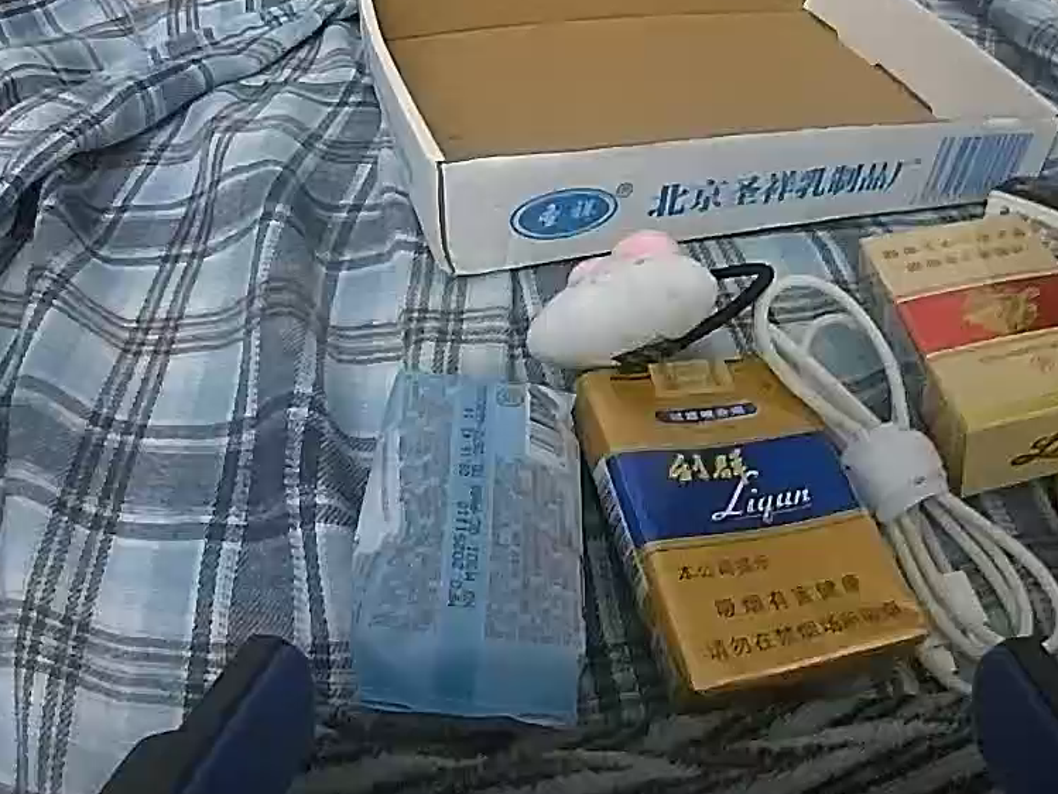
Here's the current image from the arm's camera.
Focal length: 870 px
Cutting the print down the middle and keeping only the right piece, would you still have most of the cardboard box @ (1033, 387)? yes
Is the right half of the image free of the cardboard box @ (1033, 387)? no
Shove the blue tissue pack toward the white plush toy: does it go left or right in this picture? right
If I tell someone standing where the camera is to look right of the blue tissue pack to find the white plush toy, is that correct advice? yes
